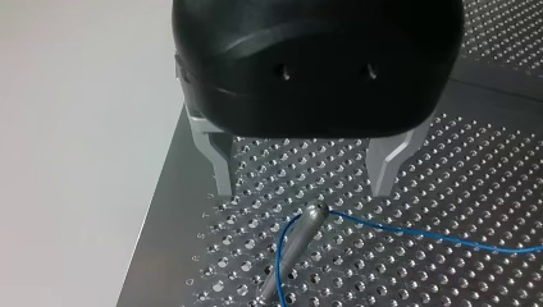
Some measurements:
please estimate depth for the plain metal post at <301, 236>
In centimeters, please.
~20.4 centimeters.

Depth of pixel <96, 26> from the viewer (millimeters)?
~460 millimeters.

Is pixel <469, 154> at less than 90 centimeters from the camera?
Yes.

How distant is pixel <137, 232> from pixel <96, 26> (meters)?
~0.273 meters.

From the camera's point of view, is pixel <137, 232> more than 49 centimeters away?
No.

